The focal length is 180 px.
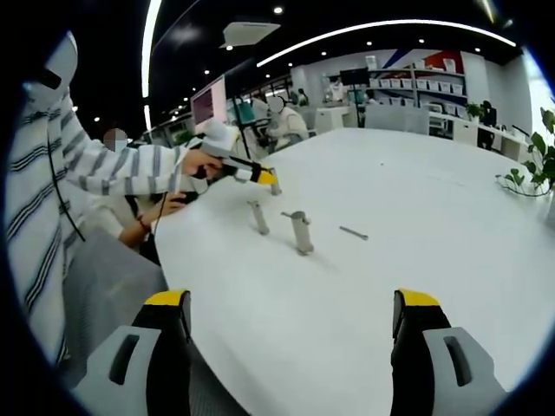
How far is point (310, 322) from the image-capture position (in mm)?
174

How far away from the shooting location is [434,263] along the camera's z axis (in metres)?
0.184

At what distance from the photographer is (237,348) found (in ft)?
0.517

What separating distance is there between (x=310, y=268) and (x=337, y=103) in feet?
15.363

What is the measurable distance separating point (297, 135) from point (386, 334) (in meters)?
2.379

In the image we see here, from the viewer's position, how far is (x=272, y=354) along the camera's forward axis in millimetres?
149

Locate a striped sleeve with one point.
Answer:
(113, 166)

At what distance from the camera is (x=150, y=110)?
142.81 inches

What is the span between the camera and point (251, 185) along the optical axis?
1.743ft

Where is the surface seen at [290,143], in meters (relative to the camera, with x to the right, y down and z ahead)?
(0.052, -0.854, 2.198)

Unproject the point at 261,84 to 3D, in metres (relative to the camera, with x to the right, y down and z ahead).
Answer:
(-0.828, -4.159, 4.940)

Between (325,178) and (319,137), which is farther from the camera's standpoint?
(319,137)

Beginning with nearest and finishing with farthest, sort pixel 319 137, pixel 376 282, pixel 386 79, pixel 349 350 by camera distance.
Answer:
pixel 349 350 < pixel 376 282 < pixel 319 137 < pixel 386 79

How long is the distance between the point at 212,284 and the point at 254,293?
0.074 meters

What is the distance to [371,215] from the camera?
0.304 metres

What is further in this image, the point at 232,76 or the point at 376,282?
the point at 232,76

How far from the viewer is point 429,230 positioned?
0.233m

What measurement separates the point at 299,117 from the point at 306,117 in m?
0.775
